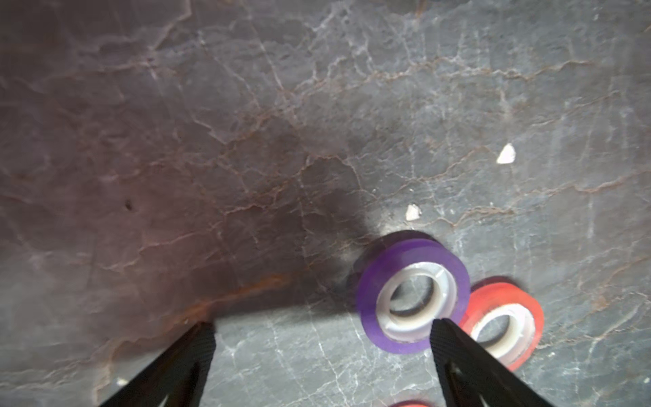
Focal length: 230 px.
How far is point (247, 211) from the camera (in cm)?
9.0
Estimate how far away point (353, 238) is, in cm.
10.0
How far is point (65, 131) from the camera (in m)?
0.074
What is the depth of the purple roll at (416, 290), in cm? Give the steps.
True size ≈ 5.2 cm
Edges: (366, 334), (456, 256)
Size in the image = √((456 − 366)² + (334 − 256)²) = 119 px
Distance from the camera = focal length × true size / size in the image = 230 × 5.2 / 119 = 10.1 cm
